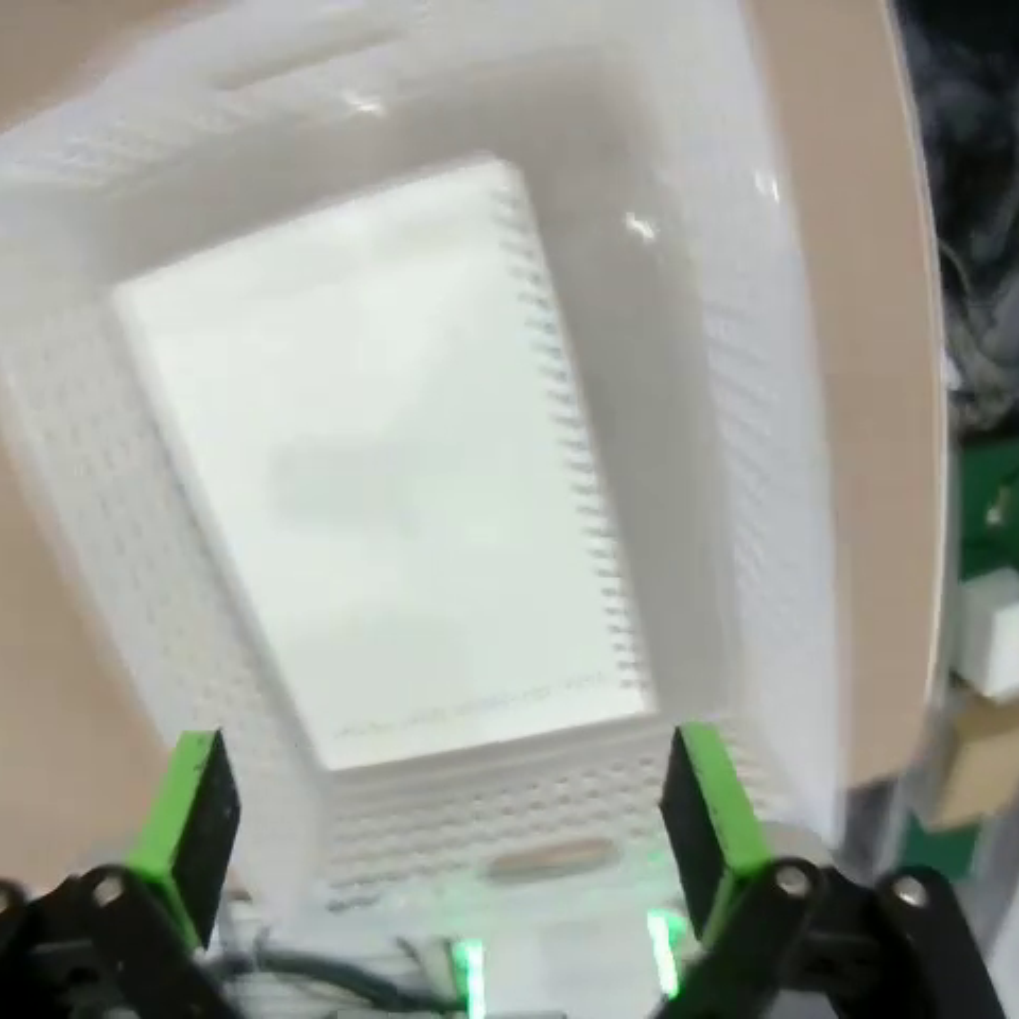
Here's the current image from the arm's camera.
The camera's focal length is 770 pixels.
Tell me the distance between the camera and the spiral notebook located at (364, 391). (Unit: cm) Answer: 25.8 centimeters
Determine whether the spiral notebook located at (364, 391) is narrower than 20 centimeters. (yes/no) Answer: Yes
